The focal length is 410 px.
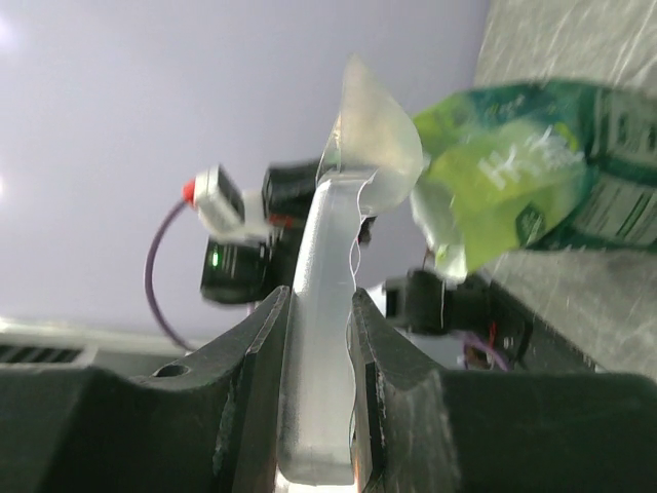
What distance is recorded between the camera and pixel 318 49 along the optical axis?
73.1 centimetres

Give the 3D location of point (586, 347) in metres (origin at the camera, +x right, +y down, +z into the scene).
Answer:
(0.246, 0.101, 0.392)

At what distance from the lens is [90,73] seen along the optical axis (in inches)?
27.57

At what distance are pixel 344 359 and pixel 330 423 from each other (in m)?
0.02

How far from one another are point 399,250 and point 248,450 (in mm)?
802

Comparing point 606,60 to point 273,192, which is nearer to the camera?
point 273,192

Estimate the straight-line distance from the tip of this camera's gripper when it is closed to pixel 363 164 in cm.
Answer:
6.1

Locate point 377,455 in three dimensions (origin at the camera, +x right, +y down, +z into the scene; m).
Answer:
(0.006, 0.033, 0.063)

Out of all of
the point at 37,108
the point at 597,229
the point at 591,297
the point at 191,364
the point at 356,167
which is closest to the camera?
the point at 191,364

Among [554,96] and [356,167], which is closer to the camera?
[356,167]

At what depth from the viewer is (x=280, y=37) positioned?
719 millimetres

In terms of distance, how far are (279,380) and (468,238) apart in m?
0.17

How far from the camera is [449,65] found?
75.6 cm

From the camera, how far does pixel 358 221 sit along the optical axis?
156 mm

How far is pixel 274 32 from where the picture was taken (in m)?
0.72

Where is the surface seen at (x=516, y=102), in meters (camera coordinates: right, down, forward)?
(0.160, -0.126, 0.355)

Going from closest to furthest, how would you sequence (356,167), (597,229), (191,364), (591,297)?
(191,364) → (356,167) → (597,229) → (591,297)

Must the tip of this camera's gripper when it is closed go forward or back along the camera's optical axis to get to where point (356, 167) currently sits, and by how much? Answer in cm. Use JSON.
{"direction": "forward", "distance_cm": 2.4}

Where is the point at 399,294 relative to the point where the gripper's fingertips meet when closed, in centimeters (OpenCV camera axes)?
(9.2, 4.9, 39.9)

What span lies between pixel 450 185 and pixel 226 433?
231mm

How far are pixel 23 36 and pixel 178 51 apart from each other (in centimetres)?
25.2

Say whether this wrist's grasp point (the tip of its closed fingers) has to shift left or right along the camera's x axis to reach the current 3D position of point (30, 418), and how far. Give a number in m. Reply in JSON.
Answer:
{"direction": "left", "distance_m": 0.019}

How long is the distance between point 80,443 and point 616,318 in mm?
430

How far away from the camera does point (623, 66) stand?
1.258ft

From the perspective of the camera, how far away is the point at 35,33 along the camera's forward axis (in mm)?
676

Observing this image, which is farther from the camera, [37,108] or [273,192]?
[37,108]

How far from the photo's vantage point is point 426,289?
533 mm
